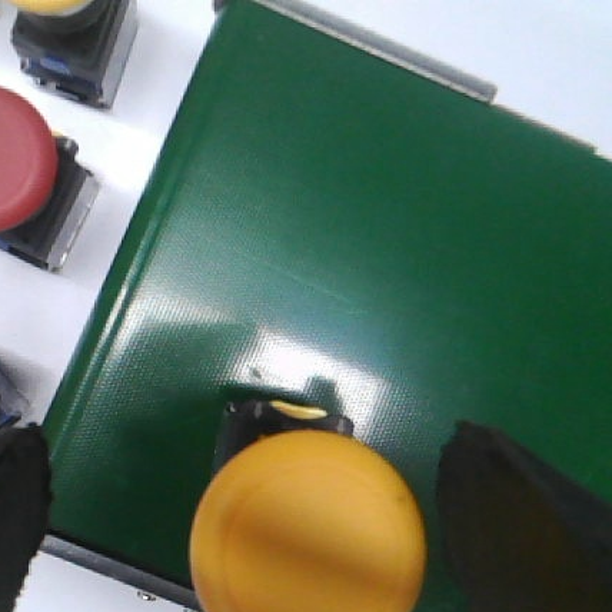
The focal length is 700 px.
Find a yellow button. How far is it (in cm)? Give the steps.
Pixel: (308, 549)
Opposite edges: (190, 550), (425, 550)
Size in the image = 425 - 190 = 235 px
Physical size ≈ 4.3 cm
Distance from the camera = focal length * physical size / size in the image = 700 * 4.3 / 235 = 12.8 cm
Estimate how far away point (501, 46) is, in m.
0.267
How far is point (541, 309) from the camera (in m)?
0.193
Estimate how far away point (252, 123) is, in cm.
19.0
